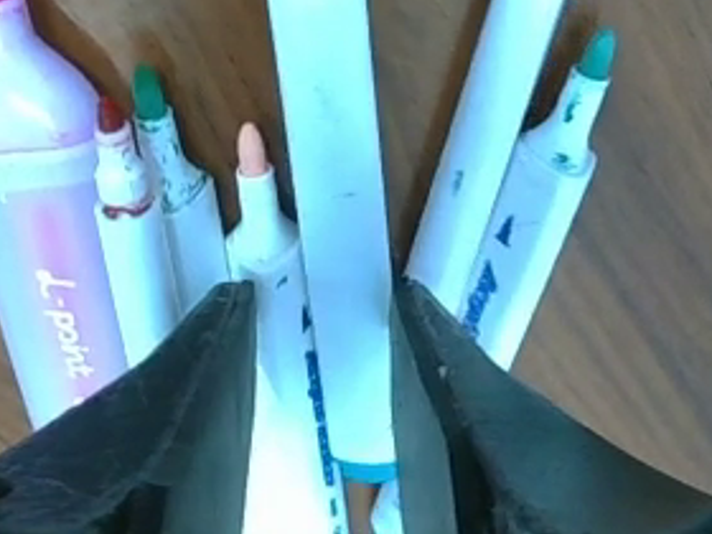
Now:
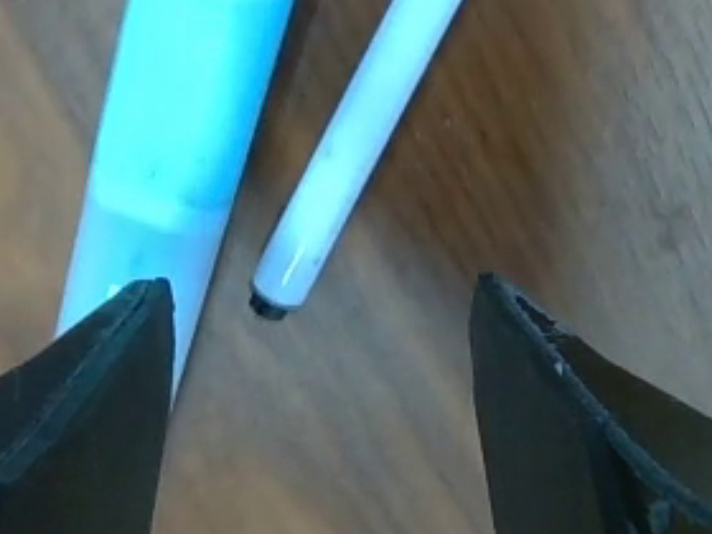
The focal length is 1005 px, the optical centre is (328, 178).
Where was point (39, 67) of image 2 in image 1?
out of view
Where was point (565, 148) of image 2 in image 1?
out of view
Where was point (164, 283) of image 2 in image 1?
on the gripper
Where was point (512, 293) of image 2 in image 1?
on the gripper
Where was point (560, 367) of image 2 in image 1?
on the gripper
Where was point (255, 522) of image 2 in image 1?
out of view
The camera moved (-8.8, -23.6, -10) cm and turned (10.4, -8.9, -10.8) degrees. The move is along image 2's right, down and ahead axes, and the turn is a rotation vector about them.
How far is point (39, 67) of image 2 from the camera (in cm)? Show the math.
Match in image 1: out of view, so can't triangulate
Estimated depth ≈ 17.1 cm
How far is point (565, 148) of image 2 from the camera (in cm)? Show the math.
Match in image 1: out of view, so can't triangulate
Estimated depth ≈ 15.9 cm
